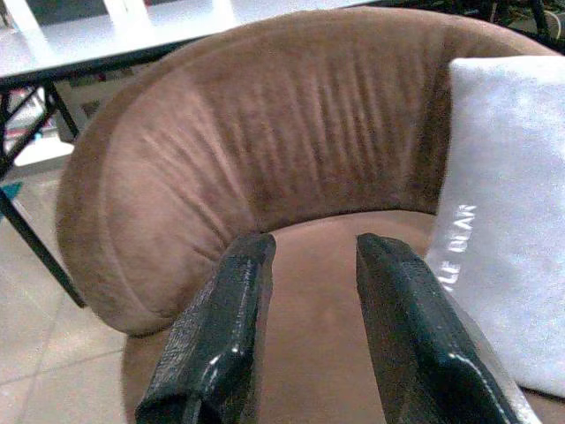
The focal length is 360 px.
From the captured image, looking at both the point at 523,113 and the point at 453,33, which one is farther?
the point at 453,33

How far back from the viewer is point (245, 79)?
0.66 m

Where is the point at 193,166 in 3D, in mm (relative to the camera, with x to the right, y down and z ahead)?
(-158, -78, 625)

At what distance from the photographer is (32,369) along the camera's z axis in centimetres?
101.7

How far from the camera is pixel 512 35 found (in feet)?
1.99

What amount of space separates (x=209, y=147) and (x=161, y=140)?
3.33 inches

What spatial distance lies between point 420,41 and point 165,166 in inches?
19.64

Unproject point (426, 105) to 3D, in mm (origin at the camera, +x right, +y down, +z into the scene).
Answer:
(257, -192, 650)

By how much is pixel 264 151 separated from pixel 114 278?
0.34m

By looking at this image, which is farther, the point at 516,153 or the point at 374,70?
the point at 374,70

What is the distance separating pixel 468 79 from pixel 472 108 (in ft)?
0.17

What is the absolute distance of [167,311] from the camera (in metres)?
0.59

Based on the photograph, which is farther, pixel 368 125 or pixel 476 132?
pixel 368 125

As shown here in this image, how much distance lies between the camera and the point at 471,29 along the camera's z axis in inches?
24.53

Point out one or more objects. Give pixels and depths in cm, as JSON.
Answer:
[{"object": "bare seat", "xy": [314, 252], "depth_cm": 68.1}]

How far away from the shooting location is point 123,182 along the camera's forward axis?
54.3 centimetres

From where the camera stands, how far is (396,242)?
0.09 metres

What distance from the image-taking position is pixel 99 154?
54.5 centimetres
